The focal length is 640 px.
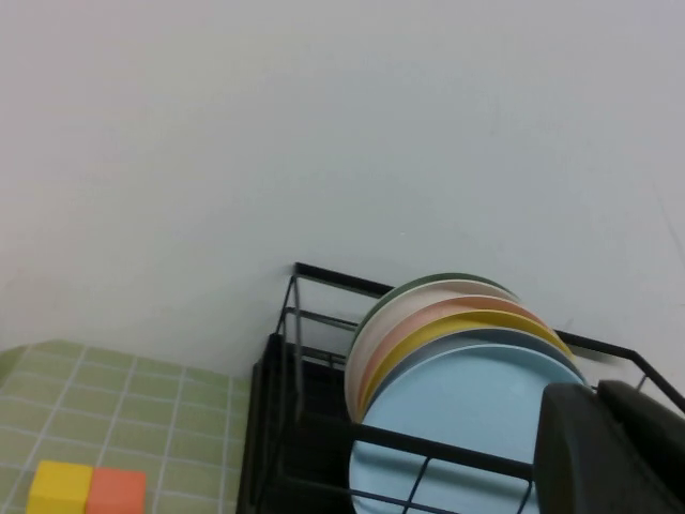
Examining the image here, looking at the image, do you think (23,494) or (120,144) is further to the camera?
(120,144)

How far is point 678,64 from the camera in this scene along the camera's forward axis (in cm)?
64.9

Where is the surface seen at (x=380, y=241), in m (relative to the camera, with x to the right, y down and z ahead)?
(0.045, -0.027, 0.699)

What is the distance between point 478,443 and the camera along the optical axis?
1.727 feet

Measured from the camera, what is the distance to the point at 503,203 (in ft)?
2.272

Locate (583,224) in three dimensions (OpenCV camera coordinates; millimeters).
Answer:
(268, -45, 710)

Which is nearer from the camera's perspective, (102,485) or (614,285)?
(102,485)

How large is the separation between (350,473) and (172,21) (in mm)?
426

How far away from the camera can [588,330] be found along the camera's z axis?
76.4cm

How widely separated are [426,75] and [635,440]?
0.585m

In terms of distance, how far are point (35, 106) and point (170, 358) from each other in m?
0.299

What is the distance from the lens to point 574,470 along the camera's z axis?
89mm

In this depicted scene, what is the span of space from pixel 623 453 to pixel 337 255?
620 mm

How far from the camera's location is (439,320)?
506mm

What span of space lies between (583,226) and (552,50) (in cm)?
19.2

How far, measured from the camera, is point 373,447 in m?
0.498

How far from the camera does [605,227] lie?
71.3cm

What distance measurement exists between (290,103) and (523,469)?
0.391m

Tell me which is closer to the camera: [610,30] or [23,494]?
[23,494]

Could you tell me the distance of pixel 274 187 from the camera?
0.666 metres

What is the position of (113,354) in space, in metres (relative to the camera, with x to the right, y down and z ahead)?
(-0.245, 0.097, 0.710)
